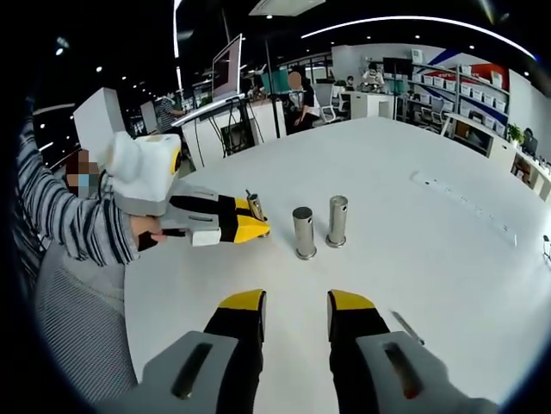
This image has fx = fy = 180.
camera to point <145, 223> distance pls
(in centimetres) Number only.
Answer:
13.6
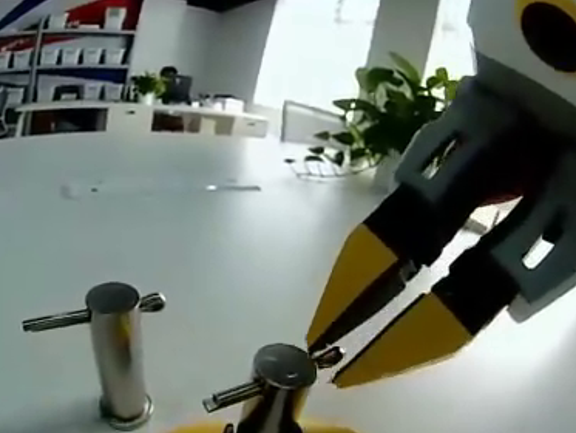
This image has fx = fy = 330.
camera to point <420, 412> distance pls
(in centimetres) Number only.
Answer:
16.0
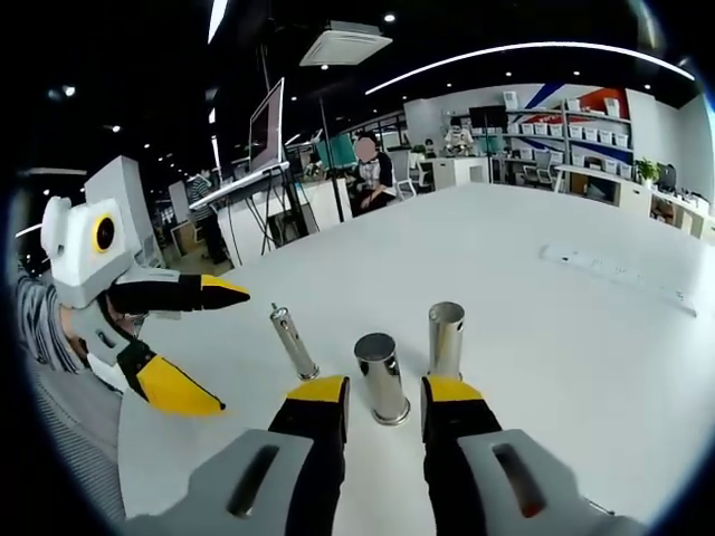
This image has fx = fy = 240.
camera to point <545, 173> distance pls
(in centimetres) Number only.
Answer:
324.4
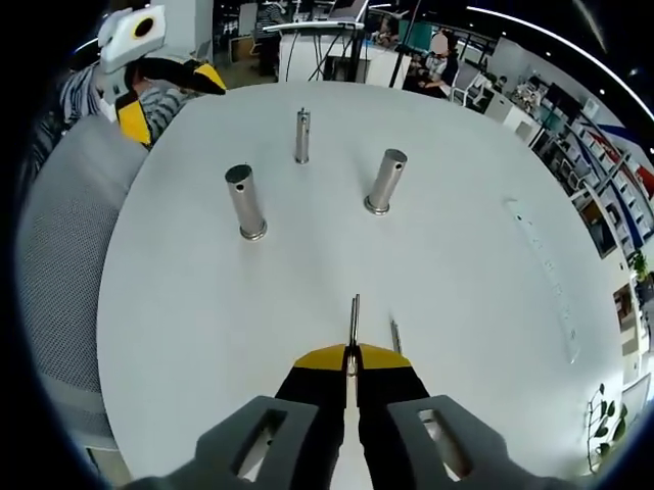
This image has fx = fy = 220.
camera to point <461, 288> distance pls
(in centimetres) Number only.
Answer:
18.7
